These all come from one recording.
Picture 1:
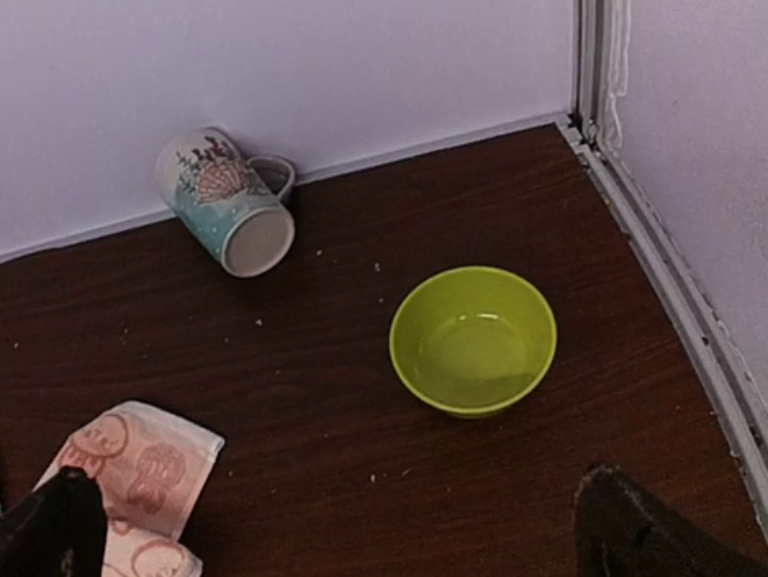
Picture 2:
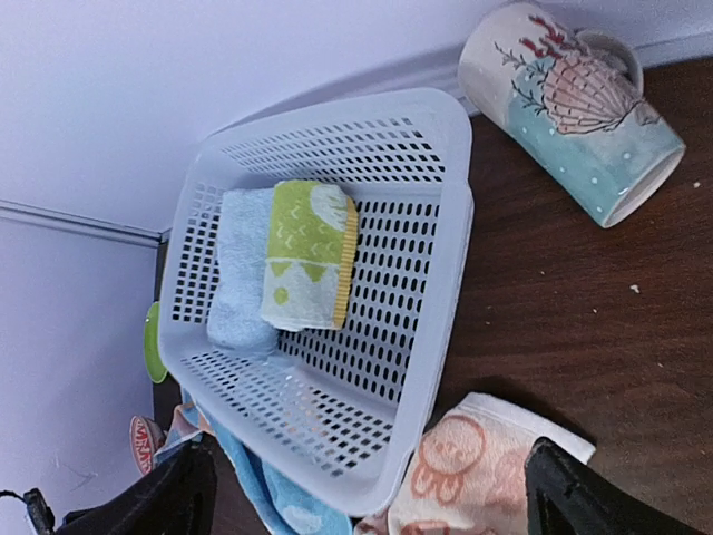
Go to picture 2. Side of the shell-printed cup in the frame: right.
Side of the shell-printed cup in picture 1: left.
